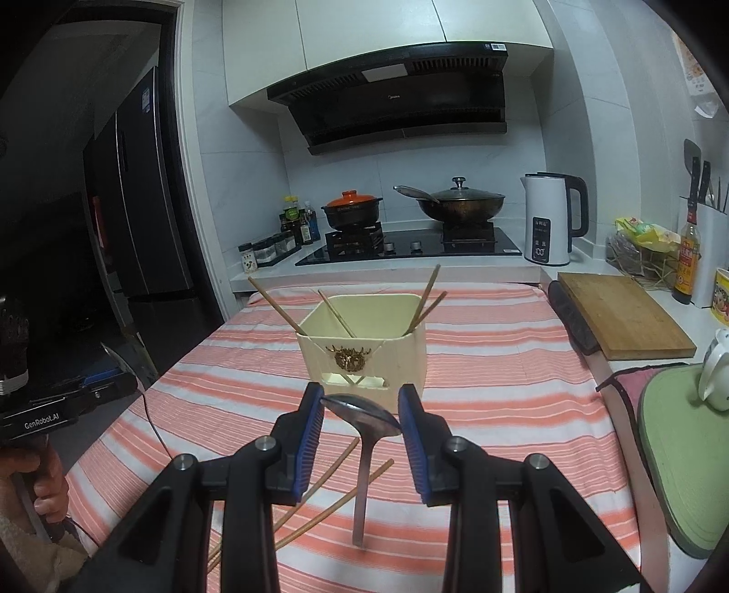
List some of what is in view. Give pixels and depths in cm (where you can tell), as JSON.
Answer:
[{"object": "wok", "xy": [460, 203], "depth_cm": 78.6}, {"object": "green mat", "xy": [684, 456]}, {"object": "white kettle", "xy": [549, 219], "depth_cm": 56.1}, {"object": "wooden cutting board", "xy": [624, 315]}, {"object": "orange-lidded pot", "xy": [352, 210], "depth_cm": 97.4}]

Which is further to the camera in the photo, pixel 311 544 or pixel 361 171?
pixel 361 171

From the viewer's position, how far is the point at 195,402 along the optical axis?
445 millimetres

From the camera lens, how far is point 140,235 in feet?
3.231

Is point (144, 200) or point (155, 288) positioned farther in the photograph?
point (155, 288)

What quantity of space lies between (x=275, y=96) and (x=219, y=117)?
0.797ft

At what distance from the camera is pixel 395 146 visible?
109.6cm

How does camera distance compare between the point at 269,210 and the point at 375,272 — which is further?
the point at 269,210

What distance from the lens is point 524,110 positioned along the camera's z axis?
2.688ft

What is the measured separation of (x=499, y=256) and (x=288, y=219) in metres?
0.944

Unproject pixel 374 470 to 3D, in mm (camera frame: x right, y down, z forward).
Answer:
(17, 181, 292)

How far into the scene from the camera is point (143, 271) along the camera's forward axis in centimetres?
108.9

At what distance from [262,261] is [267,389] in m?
0.711

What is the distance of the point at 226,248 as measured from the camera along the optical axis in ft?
3.108

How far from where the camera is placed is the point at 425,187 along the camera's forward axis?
3.772 ft

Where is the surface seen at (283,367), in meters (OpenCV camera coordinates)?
(-0.145, 0.098, 0.512)

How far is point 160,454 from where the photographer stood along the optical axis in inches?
12.82

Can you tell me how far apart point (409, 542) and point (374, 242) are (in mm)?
955
